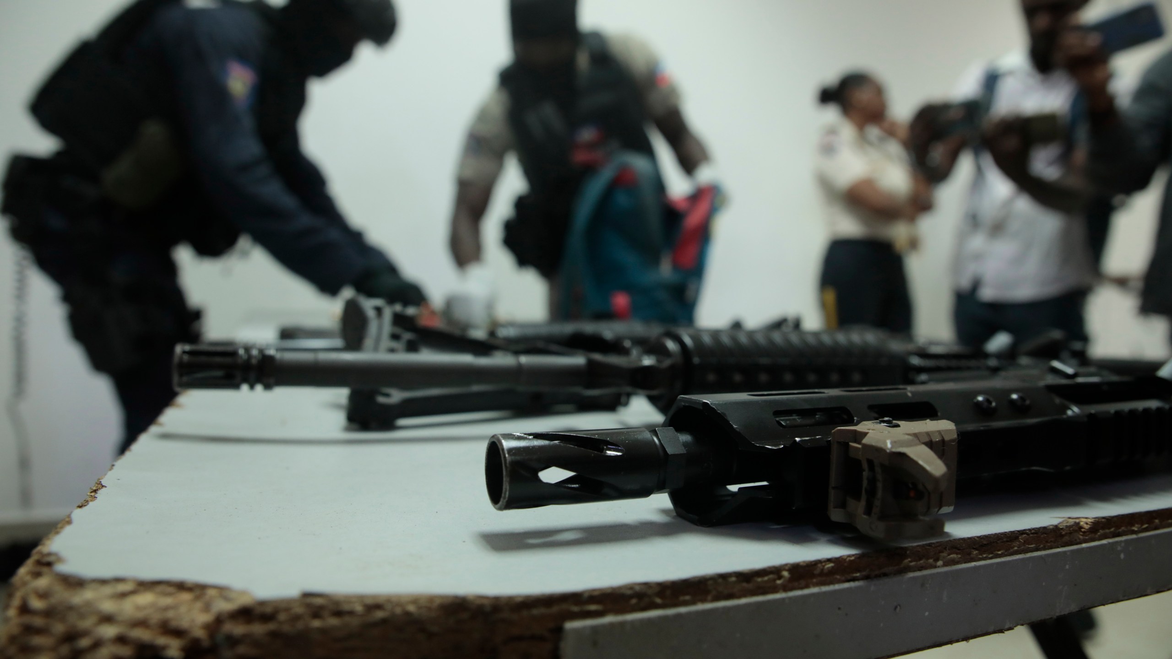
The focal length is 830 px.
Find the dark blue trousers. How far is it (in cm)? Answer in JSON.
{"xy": [1018, 318], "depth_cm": 232.4}
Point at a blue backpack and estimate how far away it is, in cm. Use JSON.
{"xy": [635, 246], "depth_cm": 226.1}
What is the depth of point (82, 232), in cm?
181.2
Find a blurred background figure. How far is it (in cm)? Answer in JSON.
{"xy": [866, 209], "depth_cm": 268.7}
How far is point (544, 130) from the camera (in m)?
2.379
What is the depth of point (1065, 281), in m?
2.284
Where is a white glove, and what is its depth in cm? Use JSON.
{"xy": [471, 299], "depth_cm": 216.1}
